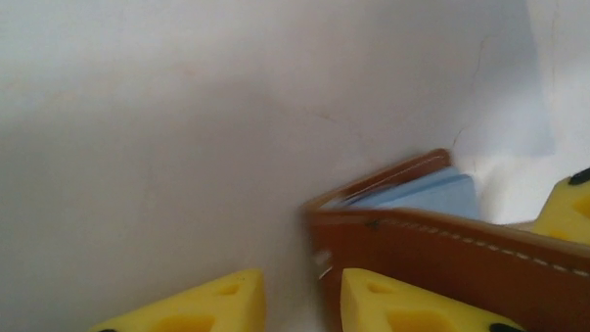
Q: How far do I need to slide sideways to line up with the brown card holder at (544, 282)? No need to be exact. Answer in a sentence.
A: In the left-right direction, the brown card holder at (544, 282) is displaced from the claw by 4 cm right.
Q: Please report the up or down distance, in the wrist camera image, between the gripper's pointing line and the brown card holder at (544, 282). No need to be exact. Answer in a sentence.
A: The up/down move of the end effector in its own frame that lines it up with the brown card holder at (544, 282) is 3 cm up.
